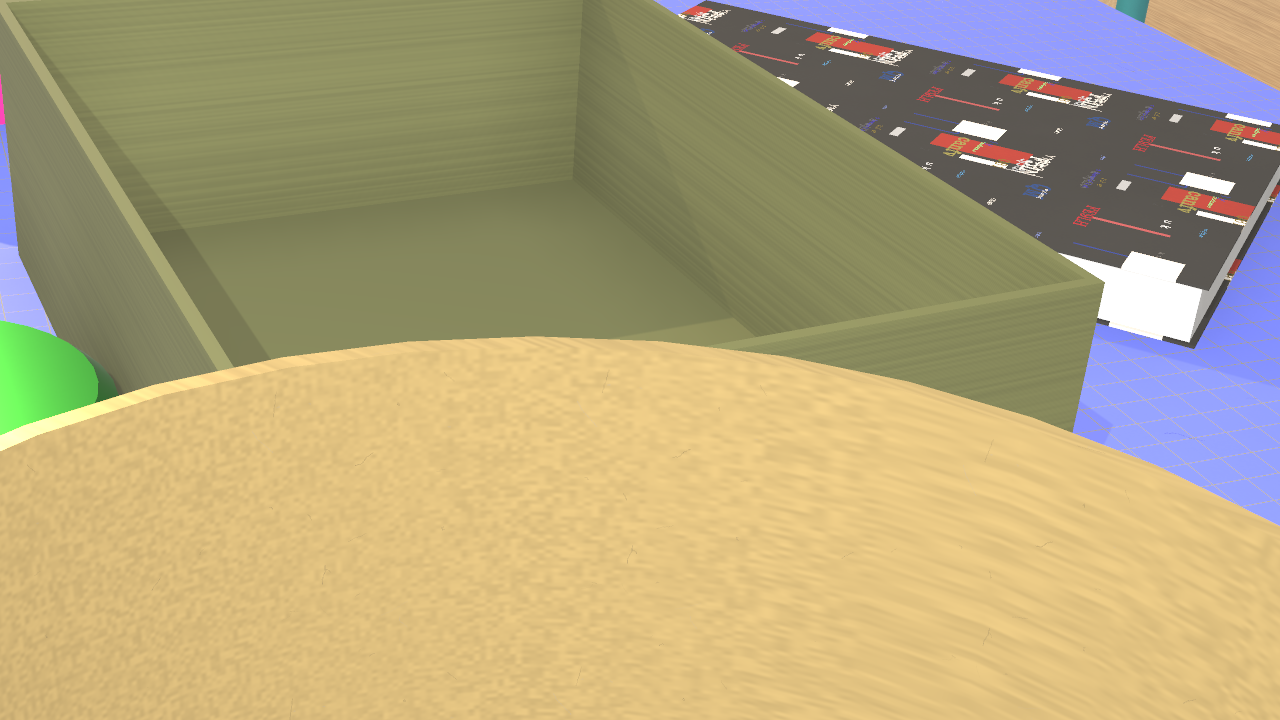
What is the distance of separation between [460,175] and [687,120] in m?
0.092

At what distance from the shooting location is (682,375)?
245mm

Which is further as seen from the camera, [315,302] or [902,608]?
[315,302]

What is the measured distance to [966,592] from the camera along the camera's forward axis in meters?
0.246

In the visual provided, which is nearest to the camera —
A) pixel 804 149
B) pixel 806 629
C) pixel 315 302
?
pixel 806 629

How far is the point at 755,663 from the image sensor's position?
0.867ft

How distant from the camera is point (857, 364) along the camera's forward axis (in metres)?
0.347

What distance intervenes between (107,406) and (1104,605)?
5.17 inches

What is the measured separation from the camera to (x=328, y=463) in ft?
0.791

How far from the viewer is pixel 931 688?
0.255 metres

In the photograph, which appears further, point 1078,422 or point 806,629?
point 1078,422

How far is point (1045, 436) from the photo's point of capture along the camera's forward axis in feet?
0.758

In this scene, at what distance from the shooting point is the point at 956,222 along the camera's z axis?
0.407 meters

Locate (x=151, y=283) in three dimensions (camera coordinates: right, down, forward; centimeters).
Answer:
(-9.6, -1.5, 34.9)

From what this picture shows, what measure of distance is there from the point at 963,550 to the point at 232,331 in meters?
0.283

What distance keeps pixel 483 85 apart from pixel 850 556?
33.8 centimetres

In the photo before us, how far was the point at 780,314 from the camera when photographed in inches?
19.05

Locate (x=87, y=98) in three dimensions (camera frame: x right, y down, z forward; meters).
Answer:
(-0.157, -0.074, 0.503)

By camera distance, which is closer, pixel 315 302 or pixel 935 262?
pixel 935 262

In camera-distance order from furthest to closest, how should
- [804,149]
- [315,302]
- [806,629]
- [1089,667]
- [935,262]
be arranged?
[315,302]
[804,149]
[935,262]
[806,629]
[1089,667]

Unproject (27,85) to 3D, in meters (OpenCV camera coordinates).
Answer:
(-0.156, -0.070, 0.450)

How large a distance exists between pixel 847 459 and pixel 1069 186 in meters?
0.351

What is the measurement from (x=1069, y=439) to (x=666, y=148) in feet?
1.017
